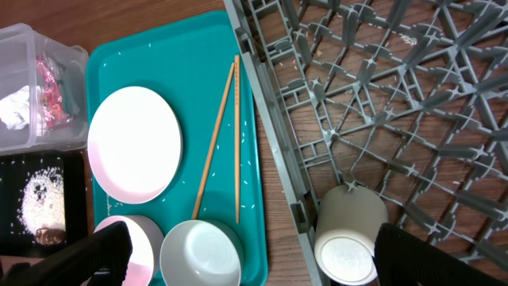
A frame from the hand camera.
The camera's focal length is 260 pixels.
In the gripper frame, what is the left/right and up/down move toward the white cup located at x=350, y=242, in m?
To center the white cup located at x=350, y=242 on the tool axis, the gripper moves 0.08 metres right and 0.10 metres down.
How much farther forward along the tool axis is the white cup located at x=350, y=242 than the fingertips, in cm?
9 centimetres along the approach axis.
